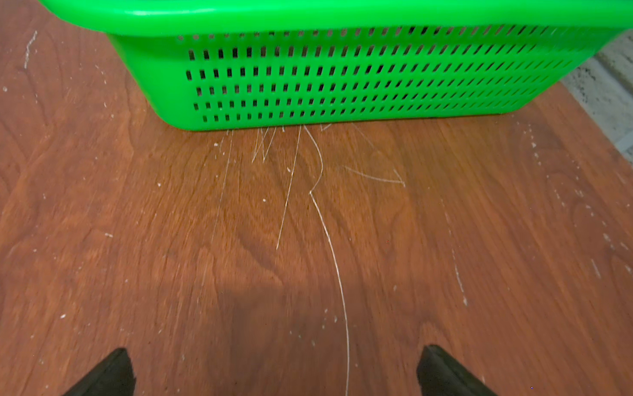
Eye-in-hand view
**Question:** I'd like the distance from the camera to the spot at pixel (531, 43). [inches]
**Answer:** I'd estimate 7.3 in.

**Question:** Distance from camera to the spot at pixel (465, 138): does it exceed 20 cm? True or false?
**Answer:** True

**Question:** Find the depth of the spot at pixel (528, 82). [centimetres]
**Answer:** Estimated at 22.5 cm.

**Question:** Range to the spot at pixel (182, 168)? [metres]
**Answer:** About 0.185 m.

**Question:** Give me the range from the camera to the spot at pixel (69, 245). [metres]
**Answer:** About 0.146 m from the camera.

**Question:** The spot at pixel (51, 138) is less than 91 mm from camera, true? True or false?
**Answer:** False

